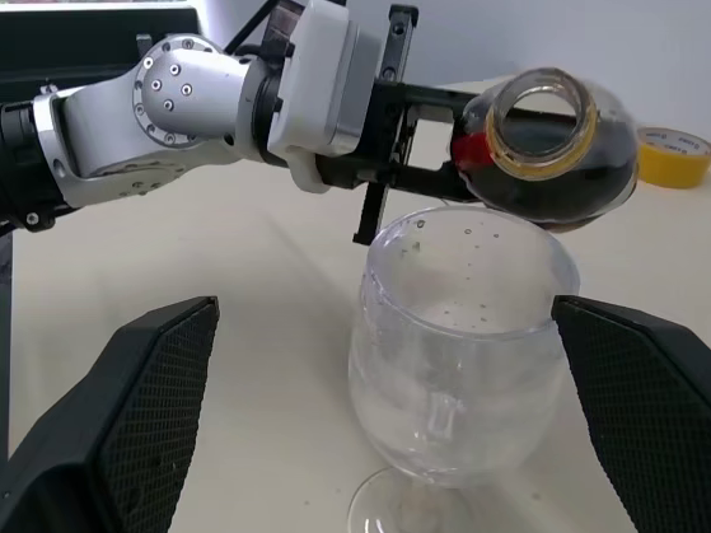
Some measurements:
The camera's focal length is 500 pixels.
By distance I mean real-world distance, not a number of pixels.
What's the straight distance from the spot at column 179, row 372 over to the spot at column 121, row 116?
Best guess: 0.209 meters.
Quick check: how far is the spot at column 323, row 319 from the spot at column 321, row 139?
It's about 0.191 meters.
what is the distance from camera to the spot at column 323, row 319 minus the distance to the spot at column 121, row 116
My estimate is 0.116 meters.
